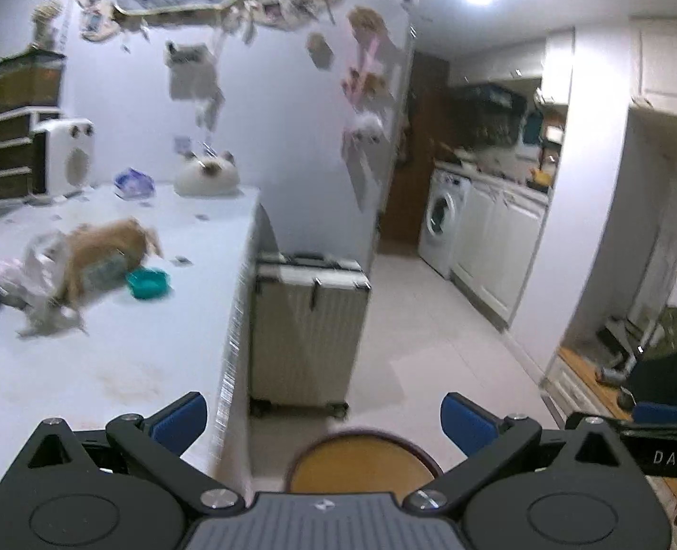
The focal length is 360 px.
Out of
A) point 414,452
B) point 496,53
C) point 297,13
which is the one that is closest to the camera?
point 414,452

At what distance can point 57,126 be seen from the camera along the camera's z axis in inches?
25.67

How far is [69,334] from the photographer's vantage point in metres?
0.271

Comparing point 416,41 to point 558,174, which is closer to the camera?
point 558,174

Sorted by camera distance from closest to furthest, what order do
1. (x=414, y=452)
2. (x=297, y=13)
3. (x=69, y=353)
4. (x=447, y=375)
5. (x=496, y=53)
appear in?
(x=69, y=353) < (x=414, y=452) < (x=297, y=13) < (x=447, y=375) < (x=496, y=53)

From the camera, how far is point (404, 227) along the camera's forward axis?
11.185 ft

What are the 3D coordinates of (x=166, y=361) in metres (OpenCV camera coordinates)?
(-0.146, 0.071, 0.270)

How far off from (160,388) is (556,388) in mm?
1808

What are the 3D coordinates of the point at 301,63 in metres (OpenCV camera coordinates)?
(-0.107, -0.665, 0.967)

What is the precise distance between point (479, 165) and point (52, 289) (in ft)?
10.480

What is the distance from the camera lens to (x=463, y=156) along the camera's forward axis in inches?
112.66

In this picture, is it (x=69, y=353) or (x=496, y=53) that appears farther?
(x=496, y=53)

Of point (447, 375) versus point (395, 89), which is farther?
point (447, 375)

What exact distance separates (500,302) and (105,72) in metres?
2.316

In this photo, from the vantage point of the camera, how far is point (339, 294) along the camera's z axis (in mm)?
1033

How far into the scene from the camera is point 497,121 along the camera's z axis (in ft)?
9.093

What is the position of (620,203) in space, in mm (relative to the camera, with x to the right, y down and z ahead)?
(1292, -374, 1231)

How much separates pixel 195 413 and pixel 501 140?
327.9cm

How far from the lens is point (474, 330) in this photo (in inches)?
81.22

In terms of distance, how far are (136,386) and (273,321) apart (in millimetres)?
806

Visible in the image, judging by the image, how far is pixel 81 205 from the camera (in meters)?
0.724

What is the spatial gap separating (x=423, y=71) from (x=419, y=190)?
46.77 inches

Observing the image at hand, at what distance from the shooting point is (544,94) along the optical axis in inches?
65.87
